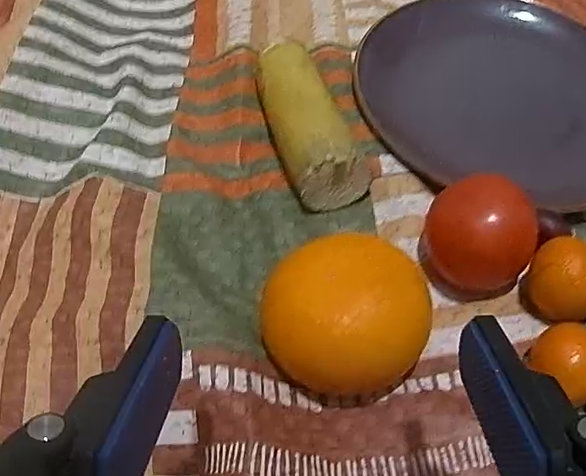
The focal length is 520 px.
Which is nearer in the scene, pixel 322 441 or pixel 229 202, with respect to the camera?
pixel 322 441

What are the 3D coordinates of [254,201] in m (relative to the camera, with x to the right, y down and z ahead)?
(-0.019, -0.018, 0.258)

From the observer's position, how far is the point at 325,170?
236mm

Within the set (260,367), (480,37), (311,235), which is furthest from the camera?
(480,37)

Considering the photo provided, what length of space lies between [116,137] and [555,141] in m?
0.250

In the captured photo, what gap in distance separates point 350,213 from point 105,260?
0.116 metres

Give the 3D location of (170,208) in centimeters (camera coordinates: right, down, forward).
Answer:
(-6.0, -1.4, 24.9)

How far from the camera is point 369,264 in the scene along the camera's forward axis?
18.4 centimetres

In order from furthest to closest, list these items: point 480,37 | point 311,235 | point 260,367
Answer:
point 480,37 > point 311,235 > point 260,367

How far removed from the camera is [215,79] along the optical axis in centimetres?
31.2

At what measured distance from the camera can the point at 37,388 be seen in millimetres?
187

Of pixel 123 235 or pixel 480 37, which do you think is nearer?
pixel 123 235

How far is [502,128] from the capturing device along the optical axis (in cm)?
27.9

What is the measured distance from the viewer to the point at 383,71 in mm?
296

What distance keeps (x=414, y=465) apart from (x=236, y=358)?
0.076m

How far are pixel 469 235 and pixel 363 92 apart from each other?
122 millimetres

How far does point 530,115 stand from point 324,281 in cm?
19.1

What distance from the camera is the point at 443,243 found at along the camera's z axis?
0.204 meters

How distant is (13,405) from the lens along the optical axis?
183 millimetres

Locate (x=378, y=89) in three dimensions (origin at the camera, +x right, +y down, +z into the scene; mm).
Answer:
(49, -85, 288)

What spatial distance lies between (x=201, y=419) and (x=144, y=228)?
0.302 ft

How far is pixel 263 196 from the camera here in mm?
259

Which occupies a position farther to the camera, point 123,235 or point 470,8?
point 470,8
